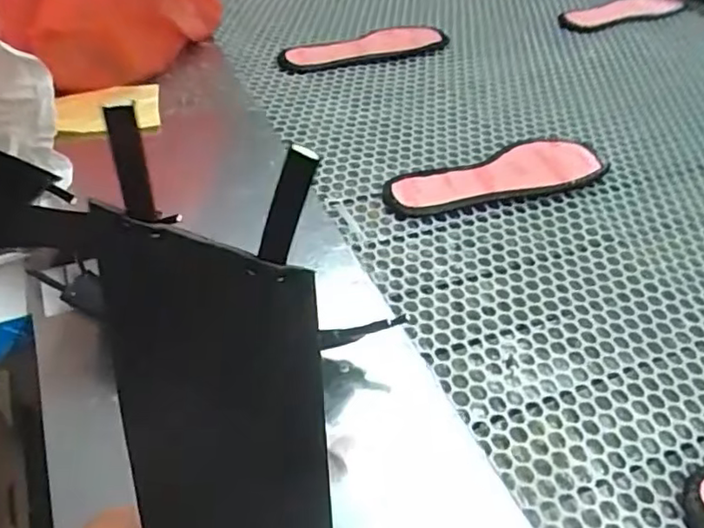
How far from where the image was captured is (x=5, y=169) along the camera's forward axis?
0.531 meters

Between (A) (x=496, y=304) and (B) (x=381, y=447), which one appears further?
(A) (x=496, y=304)

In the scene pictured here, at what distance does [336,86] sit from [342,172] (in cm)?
18.8

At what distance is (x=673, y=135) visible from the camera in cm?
74.0

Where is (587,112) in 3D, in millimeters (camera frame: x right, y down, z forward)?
(297, -192, 774)

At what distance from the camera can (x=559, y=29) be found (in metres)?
0.981

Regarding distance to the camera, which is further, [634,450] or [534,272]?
[534,272]

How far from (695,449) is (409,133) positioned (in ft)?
1.465

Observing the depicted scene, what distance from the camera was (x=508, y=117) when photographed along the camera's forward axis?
2.488 ft

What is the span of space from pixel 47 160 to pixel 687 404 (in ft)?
1.847

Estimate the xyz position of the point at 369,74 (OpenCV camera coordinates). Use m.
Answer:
(0.023, -0.248, 0.799)

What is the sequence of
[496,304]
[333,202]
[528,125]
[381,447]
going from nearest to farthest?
[381,447]
[496,304]
[333,202]
[528,125]

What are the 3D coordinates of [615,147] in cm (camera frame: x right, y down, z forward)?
(31.1, -13.8, 72.2)

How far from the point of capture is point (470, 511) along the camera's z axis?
36.1 centimetres

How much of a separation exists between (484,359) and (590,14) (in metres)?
0.814

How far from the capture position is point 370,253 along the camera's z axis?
21.73 inches

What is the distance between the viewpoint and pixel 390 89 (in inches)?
30.64

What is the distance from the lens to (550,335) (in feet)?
1.617

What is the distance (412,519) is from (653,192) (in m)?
0.474

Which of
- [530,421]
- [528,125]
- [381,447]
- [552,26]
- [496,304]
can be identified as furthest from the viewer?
[552,26]

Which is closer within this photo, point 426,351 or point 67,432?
point 67,432

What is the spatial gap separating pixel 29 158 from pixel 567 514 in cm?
52.0

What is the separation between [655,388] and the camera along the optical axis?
46.1 cm
